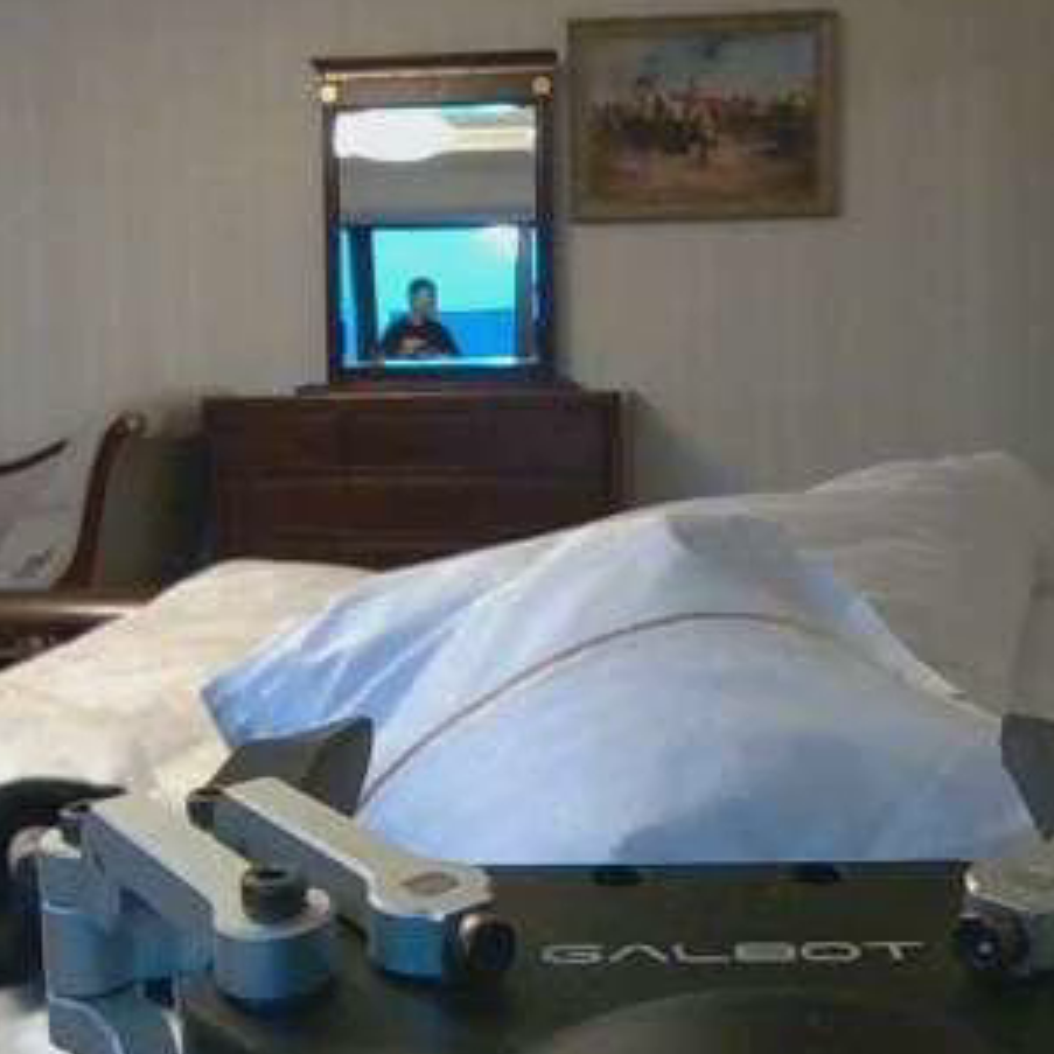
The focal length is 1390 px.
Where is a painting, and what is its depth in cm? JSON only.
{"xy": [698, 113], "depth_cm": 399.7}
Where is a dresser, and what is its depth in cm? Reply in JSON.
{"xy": [372, 477], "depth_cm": 365.0}
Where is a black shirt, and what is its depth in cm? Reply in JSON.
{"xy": [411, 337], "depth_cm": 407.0}
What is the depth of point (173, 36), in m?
4.10
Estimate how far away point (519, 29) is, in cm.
402.5
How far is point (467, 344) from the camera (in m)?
4.06
